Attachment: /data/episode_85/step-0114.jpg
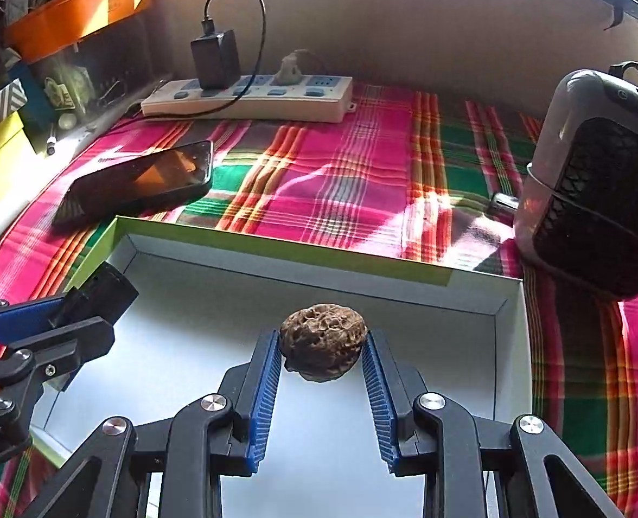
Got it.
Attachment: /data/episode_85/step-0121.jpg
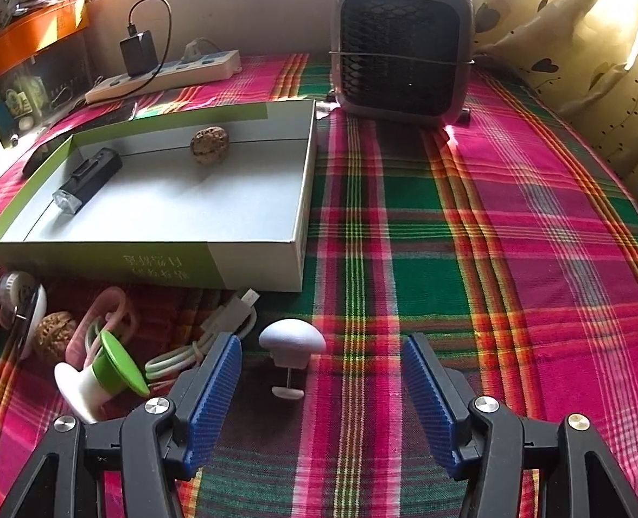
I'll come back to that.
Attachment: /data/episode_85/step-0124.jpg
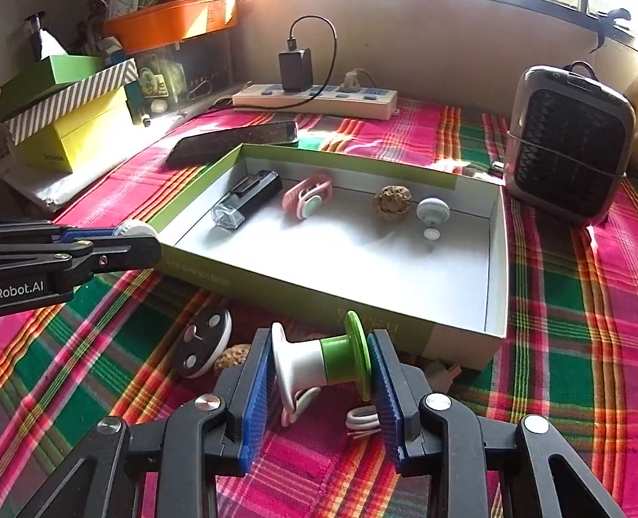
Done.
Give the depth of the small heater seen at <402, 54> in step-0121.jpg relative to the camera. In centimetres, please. The depth is 21.8 cm.
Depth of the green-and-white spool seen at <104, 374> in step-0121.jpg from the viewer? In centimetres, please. About 10.8 cm from the camera.
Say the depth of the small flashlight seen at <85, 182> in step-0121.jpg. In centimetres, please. About 21.4 cm from the camera.
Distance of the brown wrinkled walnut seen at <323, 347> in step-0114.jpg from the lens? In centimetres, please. It's roughly 10.3 cm from the lens.
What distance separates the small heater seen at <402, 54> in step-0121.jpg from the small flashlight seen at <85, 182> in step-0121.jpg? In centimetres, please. roughly 26.9 cm
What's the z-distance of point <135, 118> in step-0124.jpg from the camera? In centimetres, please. It's roughly 52.0 cm from the lens.
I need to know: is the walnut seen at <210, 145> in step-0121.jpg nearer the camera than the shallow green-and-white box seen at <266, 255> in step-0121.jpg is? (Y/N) N
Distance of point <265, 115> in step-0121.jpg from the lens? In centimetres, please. Maybe 23.5 cm.
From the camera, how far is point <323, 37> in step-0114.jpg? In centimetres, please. Looks like 38.3 cm.
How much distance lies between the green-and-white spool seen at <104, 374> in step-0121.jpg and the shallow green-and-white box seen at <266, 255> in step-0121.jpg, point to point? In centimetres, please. Best guess: 8.5 cm.
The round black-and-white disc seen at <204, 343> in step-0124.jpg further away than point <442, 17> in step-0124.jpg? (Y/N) N
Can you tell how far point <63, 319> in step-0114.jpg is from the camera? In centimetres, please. Somewhere near 12.5 cm.
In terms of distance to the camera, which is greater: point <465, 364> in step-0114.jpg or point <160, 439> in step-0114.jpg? That would be point <465, 364> in step-0114.jpg.
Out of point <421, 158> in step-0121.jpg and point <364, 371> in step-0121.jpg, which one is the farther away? Point <421, 158> in step-0121.jpg is the more distant one.
